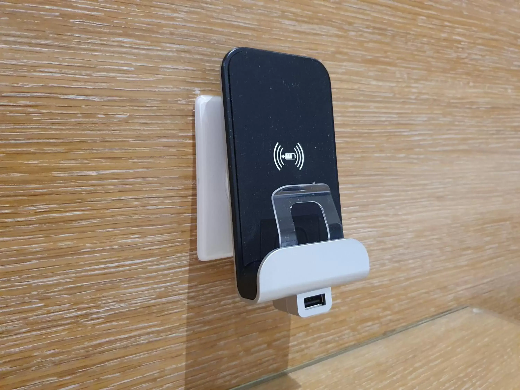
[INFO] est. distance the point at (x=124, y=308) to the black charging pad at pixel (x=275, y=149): 4 inches
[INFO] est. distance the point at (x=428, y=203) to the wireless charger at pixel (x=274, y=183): 5 inches
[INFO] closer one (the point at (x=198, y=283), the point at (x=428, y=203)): The point at (x=198, y=283)
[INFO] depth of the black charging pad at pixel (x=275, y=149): 10 inches
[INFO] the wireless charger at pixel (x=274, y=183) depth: 10 inches
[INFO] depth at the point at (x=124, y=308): 9 inches
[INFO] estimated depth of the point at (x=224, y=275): 10 inches
